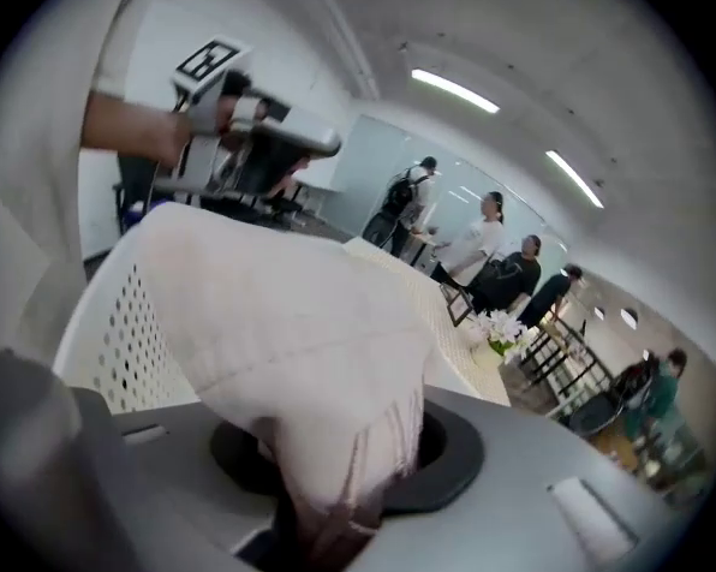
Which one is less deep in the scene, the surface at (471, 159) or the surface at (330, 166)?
the surface at (471, 159)
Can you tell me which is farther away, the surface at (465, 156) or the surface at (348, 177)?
the surface at (348, 177)
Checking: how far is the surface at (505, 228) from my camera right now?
approx. 292 centimeters
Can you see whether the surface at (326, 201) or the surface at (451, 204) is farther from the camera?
the surface at (326, 201)
